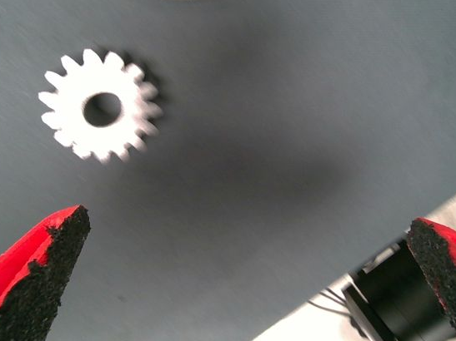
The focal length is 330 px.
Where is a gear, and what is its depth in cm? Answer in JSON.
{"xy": [87, 81], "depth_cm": 13.0}
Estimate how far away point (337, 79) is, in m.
0.156
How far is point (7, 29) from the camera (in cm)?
12.3
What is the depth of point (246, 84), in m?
0.148
